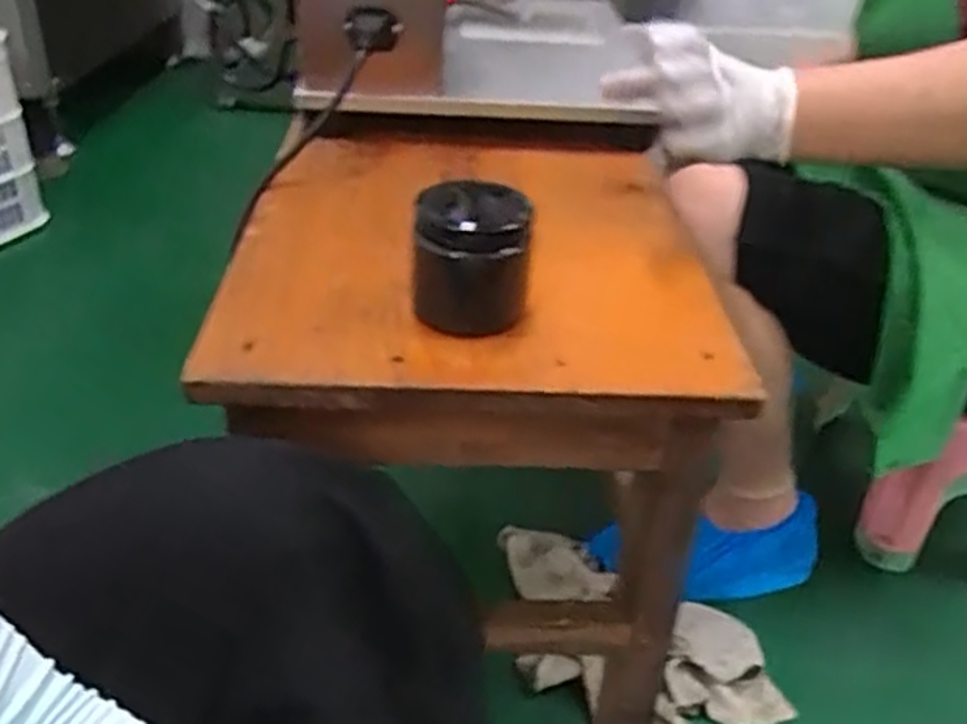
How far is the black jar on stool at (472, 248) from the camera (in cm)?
49.8
